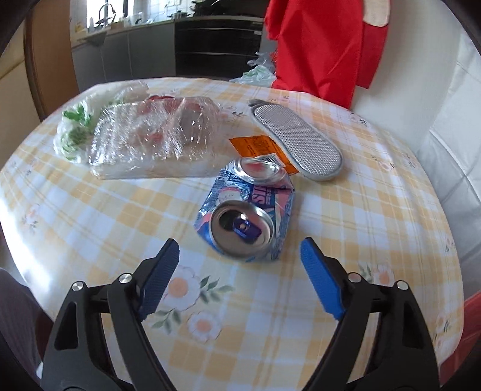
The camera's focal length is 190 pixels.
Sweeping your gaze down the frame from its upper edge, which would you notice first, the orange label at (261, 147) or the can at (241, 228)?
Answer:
the orange label
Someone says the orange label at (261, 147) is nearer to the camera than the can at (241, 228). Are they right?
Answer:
no
